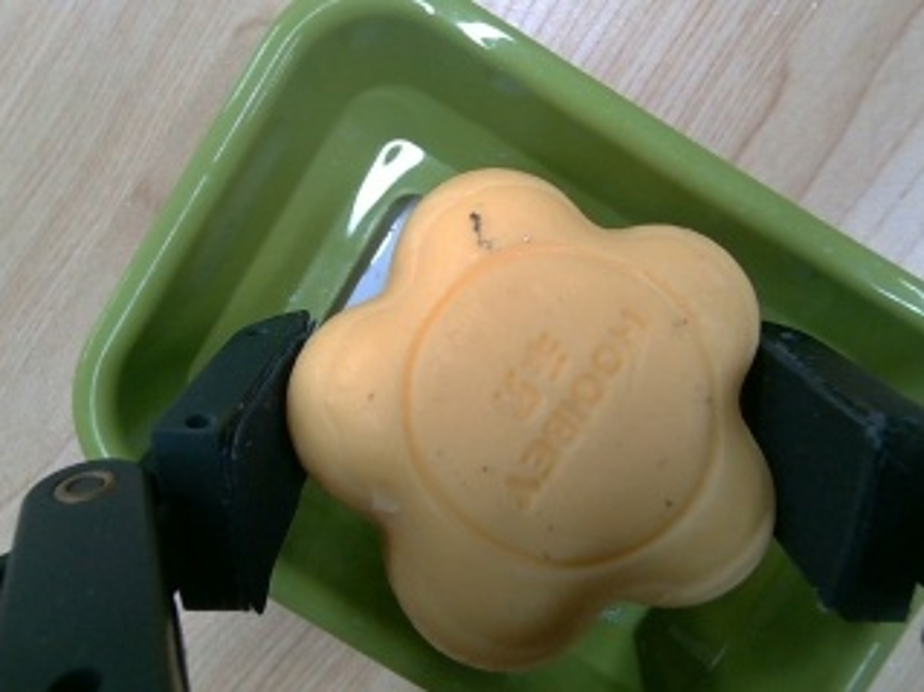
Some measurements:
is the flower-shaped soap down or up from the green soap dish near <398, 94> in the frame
Down
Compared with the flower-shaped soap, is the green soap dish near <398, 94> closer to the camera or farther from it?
Farther
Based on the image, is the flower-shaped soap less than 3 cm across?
No
